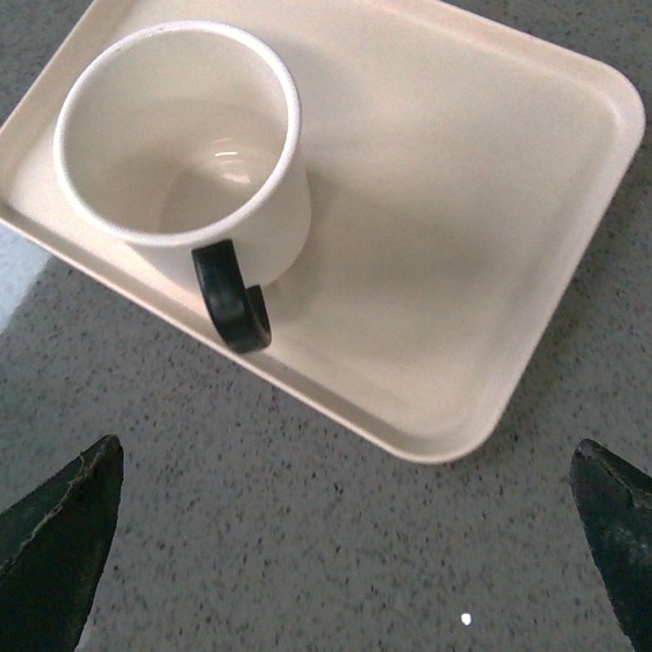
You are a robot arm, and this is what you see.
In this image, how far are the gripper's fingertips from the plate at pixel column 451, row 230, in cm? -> 20 centimeters.
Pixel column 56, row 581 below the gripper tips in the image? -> Yes.
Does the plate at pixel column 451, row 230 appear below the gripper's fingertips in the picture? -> No.
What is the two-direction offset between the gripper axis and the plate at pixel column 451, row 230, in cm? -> Right: 7 centimeters, down: 2 centimeters.
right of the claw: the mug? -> No.
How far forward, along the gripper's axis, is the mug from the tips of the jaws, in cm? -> 21 centimeters.
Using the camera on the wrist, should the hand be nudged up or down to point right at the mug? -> Up.
